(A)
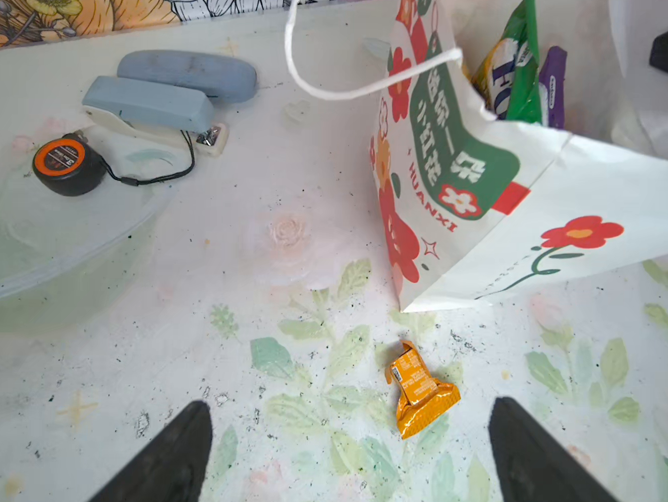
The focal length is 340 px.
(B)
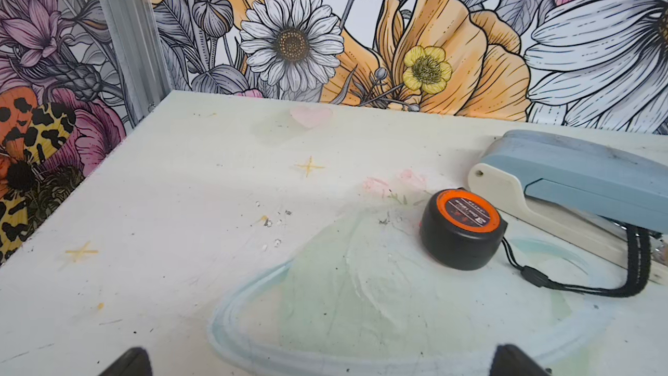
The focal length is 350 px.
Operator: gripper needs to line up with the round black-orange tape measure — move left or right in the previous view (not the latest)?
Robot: left
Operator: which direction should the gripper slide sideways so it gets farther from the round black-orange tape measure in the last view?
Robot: left
